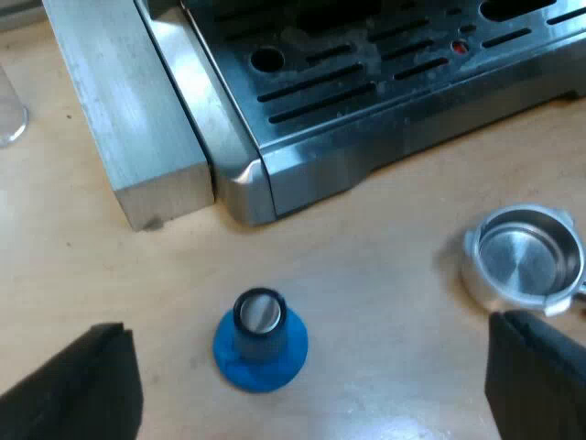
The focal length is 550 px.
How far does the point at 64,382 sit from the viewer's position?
88 mm

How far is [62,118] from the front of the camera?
36.4 cm

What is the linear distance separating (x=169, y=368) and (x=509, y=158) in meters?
0.252

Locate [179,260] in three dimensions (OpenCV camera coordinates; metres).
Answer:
(-0.071, 0.016, 0.327)

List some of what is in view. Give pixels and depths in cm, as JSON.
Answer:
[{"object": "blue tamper", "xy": [261, 341], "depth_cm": 24.2}, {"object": "holder", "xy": [522, 255], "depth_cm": 31.9}]

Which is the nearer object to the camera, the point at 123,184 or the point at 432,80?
the point at 123,184

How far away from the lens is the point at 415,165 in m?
0.364

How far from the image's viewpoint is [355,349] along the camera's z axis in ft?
1.019

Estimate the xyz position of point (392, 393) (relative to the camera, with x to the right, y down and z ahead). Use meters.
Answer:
(0.050, 0.087, 0.302)

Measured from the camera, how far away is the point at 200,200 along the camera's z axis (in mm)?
331

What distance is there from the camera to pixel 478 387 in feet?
1.004

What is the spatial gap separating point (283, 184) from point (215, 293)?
75mm

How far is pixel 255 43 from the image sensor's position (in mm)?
326

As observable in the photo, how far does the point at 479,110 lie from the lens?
33.9cm

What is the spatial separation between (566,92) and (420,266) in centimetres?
15.8

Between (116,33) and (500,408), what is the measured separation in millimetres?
304

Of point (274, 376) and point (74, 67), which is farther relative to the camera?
point (74, 67)

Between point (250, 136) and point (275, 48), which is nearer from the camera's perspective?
point (250, 136)
